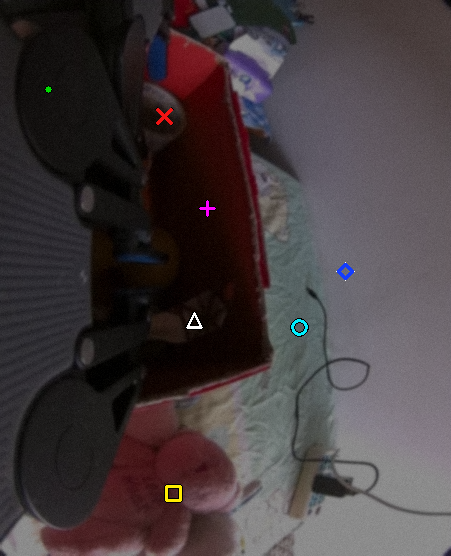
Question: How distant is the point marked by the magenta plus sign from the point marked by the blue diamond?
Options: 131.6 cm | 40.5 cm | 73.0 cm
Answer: 40.5 cm

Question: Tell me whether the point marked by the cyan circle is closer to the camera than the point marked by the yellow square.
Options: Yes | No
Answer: No

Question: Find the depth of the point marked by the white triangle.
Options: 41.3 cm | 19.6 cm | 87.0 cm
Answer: 19.6 cm

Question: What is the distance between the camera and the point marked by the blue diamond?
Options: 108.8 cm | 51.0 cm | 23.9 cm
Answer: 51.0 cm

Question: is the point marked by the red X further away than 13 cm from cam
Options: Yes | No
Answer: Yes

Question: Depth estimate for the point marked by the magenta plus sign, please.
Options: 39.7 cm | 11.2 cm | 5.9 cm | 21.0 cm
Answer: 21.0 cm

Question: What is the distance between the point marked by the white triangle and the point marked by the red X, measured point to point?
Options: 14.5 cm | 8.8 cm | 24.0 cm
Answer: 24.0 cm

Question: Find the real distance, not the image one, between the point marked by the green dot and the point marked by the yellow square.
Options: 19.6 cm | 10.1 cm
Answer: 19.6 cm

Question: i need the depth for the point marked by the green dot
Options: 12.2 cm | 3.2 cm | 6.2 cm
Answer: 3.2 cm

